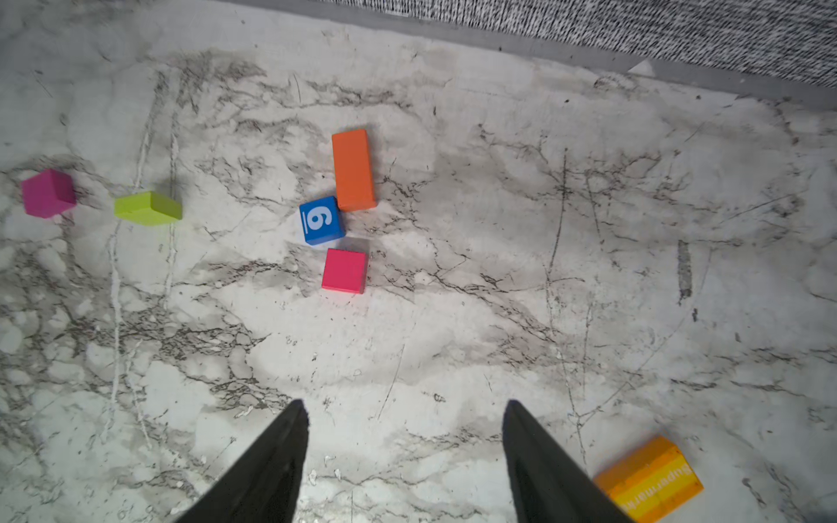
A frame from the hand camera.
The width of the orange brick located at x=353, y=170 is 3.0 centimeters.
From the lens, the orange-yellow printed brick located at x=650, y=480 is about 18.8 centimeters away.
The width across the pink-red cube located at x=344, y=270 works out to 3.2 centimeters.
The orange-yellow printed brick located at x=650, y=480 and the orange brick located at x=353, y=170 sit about 28.7 centimeters from each other.
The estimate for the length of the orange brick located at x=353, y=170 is 6.3 centimeters.
